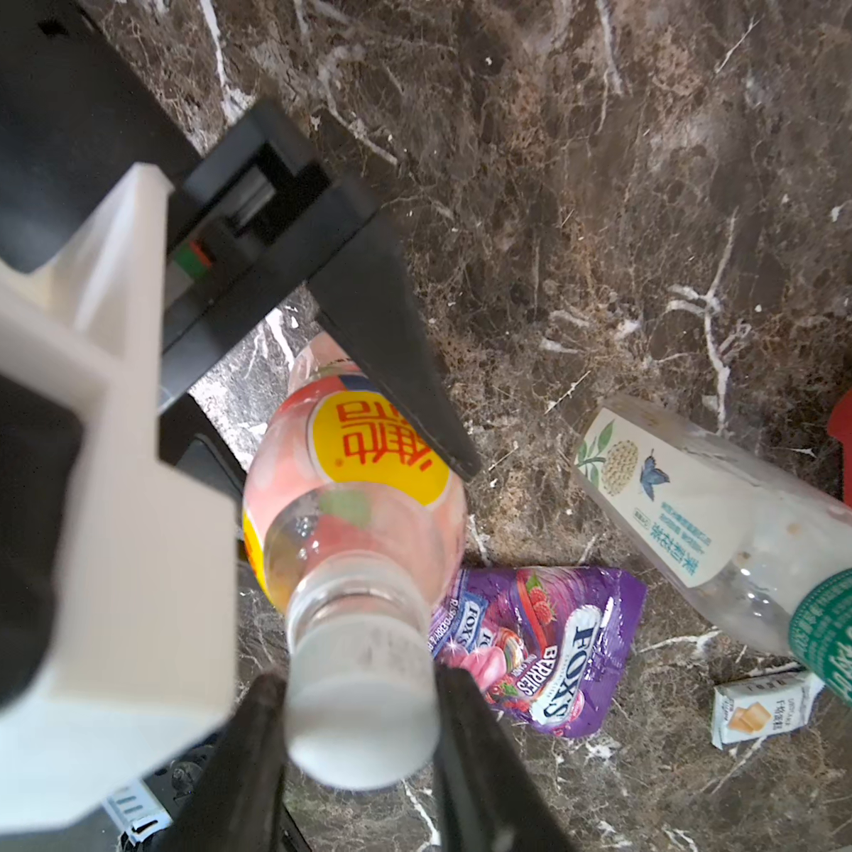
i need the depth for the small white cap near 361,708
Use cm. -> 8.1 cm
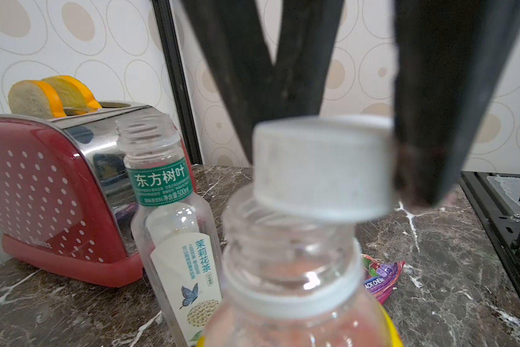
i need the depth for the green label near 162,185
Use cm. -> 18.3 cm
